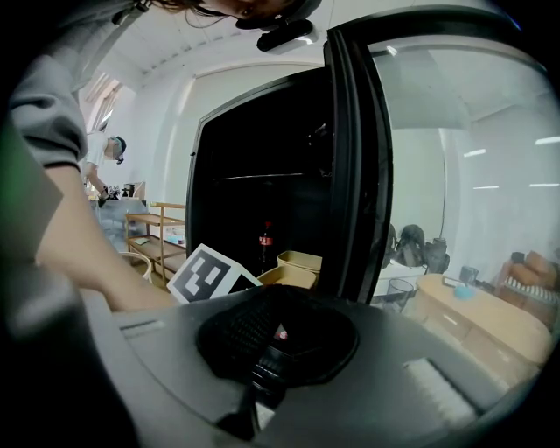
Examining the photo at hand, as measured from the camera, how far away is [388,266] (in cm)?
99.9

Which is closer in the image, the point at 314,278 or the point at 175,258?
the point at 314,278

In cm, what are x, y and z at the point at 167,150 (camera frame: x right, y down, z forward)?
(-133.3, -82.8, 115.7)

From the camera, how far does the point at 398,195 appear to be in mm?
1093

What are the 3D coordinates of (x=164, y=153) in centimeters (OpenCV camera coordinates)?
(-134.5, -78.6, 113.5)

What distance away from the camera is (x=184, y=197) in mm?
1240

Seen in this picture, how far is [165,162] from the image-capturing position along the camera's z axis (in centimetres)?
117.4

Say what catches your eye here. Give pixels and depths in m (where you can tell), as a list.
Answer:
- fridge door (355, 157): 0.110 m
- open fridge (255, 192)
- wooden rack (154, 232)

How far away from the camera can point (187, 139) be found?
3.822 feet

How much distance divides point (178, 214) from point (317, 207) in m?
1.50

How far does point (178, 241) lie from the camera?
112.9 centimetres

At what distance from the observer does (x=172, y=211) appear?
1266 mm

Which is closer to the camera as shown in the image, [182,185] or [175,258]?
[175,258]

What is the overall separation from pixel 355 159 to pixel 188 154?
166.9 centimetres

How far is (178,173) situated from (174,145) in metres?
0.38

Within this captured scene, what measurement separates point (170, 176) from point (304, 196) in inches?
63.49

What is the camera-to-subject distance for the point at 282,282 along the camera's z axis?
1.204 feet

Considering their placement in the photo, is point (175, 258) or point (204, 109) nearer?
point (175, 258)
